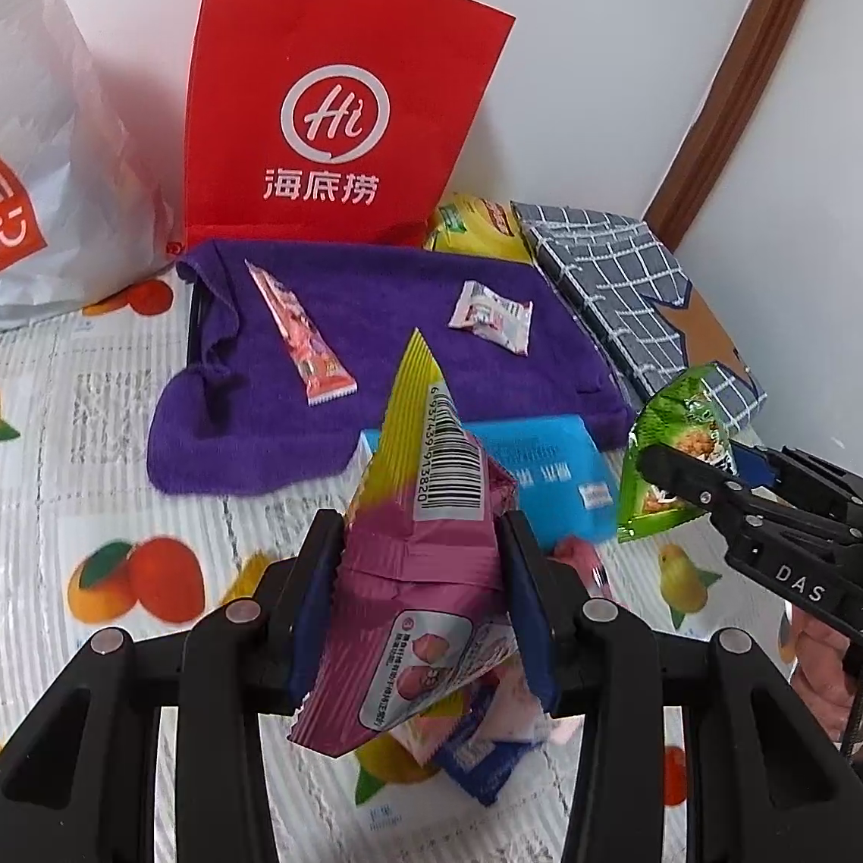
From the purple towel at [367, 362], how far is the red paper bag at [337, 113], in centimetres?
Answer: 19.7 cm
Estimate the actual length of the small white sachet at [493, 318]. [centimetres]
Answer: 7.4 cm
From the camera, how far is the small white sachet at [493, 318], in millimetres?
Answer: 406 mm
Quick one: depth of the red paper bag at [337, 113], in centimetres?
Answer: 29.9 cm
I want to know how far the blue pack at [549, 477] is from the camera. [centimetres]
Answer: 25.9 cm
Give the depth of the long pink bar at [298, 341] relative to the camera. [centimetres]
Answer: 32.5 cm
